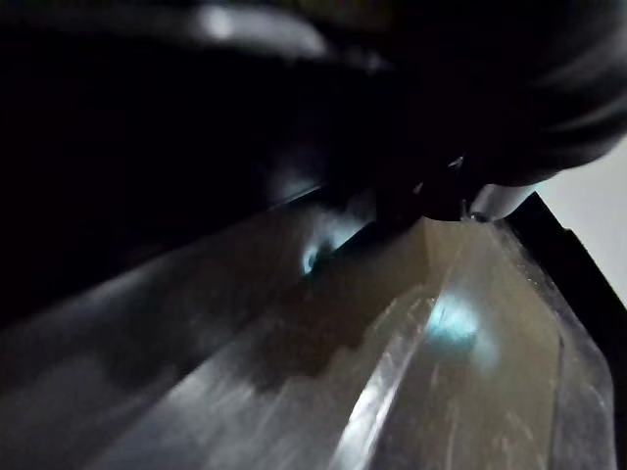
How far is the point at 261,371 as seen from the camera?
0.06 metres

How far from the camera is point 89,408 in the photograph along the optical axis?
41mm

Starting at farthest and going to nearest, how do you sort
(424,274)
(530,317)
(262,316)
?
1. (530,317)
2. (424,274)
3. (262,316)

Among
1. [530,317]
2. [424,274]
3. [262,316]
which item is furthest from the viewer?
[530,317]

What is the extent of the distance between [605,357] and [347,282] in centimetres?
18.7

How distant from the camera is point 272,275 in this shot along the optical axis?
0.07m

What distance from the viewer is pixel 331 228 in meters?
0.08

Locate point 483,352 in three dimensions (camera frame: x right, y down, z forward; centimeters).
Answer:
(6.1, 3.8, 11.7)

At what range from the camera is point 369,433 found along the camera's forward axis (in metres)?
0.12

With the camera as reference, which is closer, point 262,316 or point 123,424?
point 123,424

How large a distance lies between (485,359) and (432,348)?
0.03 m

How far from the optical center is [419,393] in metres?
0.09

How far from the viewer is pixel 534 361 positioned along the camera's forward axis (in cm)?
13.8

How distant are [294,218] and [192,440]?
4.7 cm

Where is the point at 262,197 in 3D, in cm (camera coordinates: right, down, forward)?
(-1.3, -1.2, 6.7)

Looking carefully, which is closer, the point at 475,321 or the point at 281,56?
the point at 281,56

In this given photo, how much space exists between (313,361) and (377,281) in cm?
3.7

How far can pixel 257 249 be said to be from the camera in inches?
2.63

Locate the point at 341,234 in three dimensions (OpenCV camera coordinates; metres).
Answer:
(0.006, -0.005, 0.085)

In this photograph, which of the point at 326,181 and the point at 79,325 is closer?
the point at 79,325

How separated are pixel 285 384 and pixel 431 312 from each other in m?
0.06

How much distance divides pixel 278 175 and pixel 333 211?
0.02 meters

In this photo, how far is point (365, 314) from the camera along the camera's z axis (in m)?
0.09
